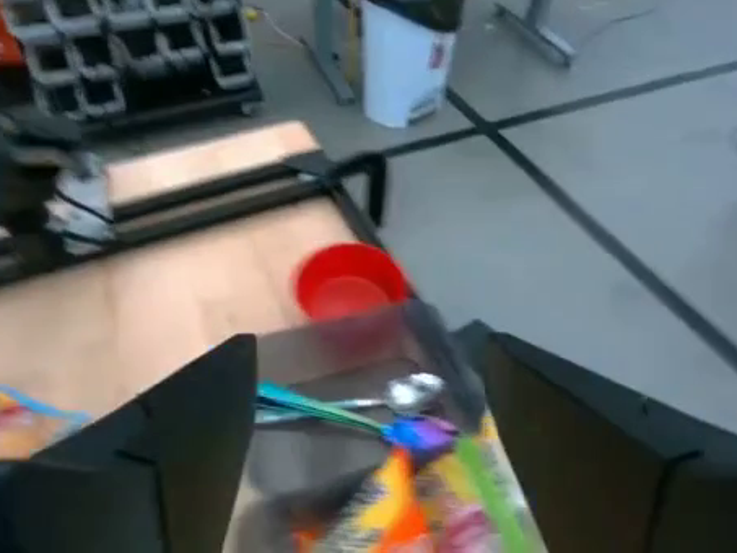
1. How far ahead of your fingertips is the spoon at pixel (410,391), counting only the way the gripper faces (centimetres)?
31.7 centimeters ahead.
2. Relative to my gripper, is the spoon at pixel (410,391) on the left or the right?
From what I can see, right.
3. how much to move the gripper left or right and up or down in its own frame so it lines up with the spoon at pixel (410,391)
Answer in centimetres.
You'd move 7.4 centimeters to the right and 22.5 centimeters down.
